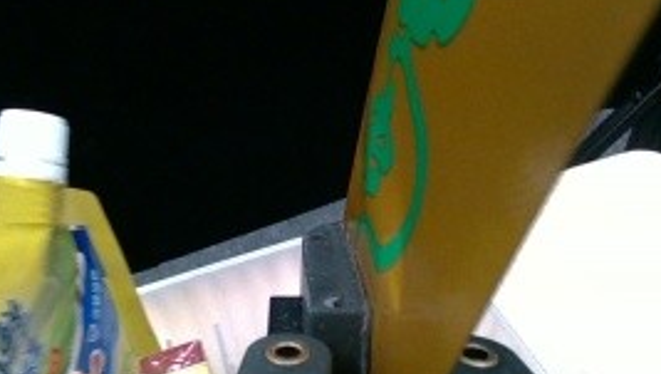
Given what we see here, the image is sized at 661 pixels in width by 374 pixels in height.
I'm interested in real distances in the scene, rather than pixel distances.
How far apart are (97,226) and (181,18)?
650 mm

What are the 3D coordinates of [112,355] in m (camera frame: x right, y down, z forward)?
(-0.089, 0.068, 0.209)

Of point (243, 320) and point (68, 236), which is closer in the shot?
point (68, 236)

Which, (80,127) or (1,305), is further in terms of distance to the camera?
(80,127)

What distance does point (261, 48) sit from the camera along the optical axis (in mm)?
864

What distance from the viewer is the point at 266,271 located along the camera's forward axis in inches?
10.92

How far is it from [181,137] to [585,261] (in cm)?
69.1

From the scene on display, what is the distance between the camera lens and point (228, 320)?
280 mm

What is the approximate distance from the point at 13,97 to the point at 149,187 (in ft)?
0.837

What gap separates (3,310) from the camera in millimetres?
150

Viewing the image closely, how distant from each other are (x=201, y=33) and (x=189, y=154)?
21.2 cm

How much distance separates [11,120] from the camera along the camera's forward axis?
16.5cm

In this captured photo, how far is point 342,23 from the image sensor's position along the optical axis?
888mm

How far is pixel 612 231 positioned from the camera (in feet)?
1.288

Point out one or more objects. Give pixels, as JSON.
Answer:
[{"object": "packet", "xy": [464, 139]}]

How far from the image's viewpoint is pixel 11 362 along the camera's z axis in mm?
152

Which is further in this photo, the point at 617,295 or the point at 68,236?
the point at 617,295

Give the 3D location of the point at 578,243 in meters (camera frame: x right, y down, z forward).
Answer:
(0.172, 0.040, 0.386)
